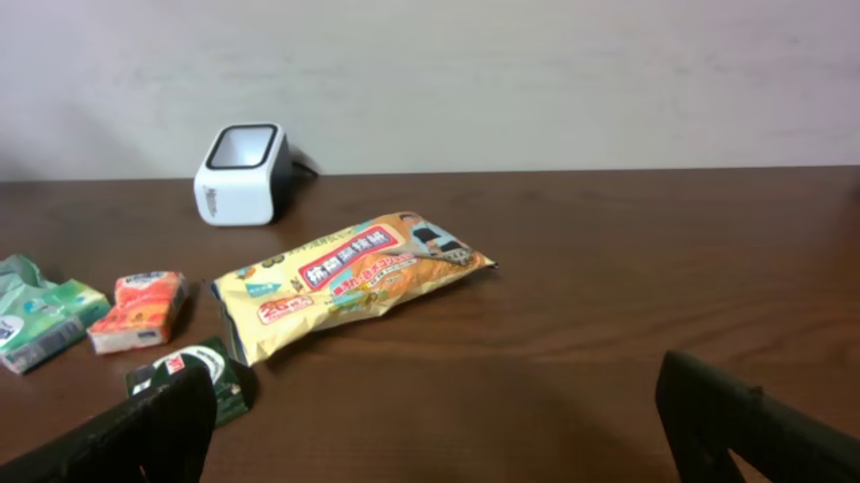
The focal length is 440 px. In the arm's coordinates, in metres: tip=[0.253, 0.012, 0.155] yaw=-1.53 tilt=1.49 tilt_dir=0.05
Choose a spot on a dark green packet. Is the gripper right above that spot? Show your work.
Dark green packet: pixel (204, 354)
Where the gripper would land: below the picture
Error right in the picture: about -0.161 m
Error up in the picture: about 0.153 m
Picture right, in the arm's axes = (cos(yaw), sin(yaw)) = (cos(-1.53), sin(-1.53)) = (0.041, -0.999)
Picture up, in the arm's axes = (-sin(yaw), cos(yaw)) = (0.999, 0.041)
Move = error right * picture right + error up * picture up = -0.161 * (0.041, -0.999) + 0.153 * (0.999, 0.041) = (0.146, 0.167) m
Target = tip + move = (0.253, 0.012) + (0.146, 0.167) = (0.399, 0.179) m
Length of the move = sqrt(0.146^2 + 0.167^2) = 0.222 m
Lined up (within 0.02 m)? 0.222 >= 0.02, so no
